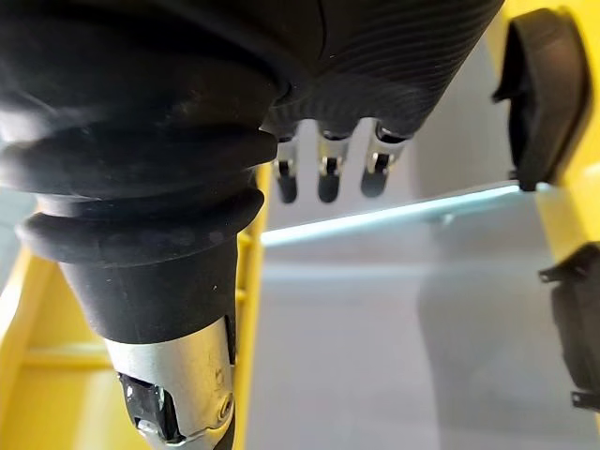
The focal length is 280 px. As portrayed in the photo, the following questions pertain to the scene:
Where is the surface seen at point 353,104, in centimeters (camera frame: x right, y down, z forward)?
(1.8, -4.0, 8.5)

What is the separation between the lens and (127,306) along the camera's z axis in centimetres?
7.1

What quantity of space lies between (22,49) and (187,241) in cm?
3.9

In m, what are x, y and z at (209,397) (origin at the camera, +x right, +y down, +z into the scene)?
(-0.025, 0.047, 0.084)

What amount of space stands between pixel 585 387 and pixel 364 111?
338mm

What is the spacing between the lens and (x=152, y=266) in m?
0.067

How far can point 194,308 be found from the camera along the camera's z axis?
0.077 meters

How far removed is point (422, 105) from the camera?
0.282ft

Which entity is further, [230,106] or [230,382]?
[230,382]

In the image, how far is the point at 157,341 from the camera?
78 millimetres

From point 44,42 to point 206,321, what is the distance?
6.6 cm

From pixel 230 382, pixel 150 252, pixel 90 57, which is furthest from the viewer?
pixel 230 382

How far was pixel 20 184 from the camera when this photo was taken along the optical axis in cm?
5.0

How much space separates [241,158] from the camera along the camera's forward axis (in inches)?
2.37

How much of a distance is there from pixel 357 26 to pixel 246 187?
4.2 centimetres

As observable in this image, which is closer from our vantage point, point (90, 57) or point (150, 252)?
point (90, 57)

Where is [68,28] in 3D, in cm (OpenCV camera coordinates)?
(-2.9, -2.7, 3.7)

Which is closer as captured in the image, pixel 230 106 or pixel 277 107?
pixel 230 106

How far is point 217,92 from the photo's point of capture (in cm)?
5.1

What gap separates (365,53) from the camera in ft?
0.219

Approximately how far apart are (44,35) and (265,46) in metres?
0.032

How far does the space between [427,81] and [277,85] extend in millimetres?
43

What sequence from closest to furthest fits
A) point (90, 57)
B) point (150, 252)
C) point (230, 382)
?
point (90, 57) → point (150, 252) → point (230, 382)
